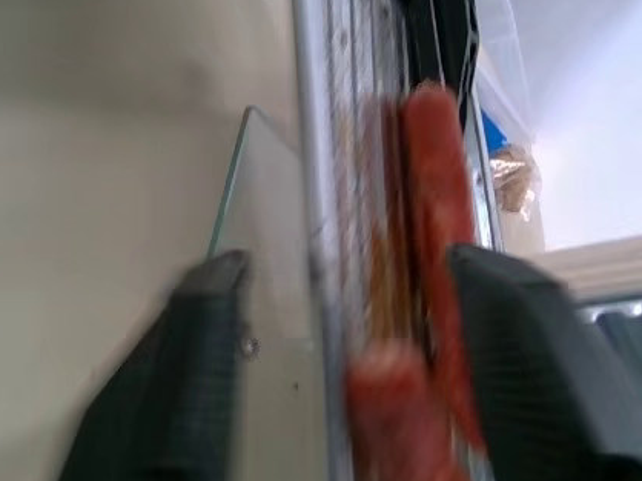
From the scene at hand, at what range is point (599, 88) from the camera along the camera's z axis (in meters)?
0.823

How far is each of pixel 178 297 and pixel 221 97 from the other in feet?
0.572

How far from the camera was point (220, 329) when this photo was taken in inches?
3.09

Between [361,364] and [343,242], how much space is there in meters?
0.020

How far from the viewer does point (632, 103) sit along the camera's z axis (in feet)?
2.624

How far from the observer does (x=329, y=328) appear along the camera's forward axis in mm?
91

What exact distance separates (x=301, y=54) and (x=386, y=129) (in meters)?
0.049

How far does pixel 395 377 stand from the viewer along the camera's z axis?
9.4cm

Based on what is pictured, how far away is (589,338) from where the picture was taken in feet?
0.227

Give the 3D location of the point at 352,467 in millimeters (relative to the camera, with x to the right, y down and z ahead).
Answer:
(5, 34, 92)

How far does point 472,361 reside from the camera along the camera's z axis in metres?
0.086

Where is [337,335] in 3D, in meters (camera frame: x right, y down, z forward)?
(0.002, 0.014, 0.093)

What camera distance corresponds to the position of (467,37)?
159 millimetres

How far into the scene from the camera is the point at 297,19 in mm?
95

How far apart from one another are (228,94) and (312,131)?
0.540 feet

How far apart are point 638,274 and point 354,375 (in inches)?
8.70

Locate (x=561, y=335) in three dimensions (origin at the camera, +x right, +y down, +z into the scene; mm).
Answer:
(27, 11, 68)
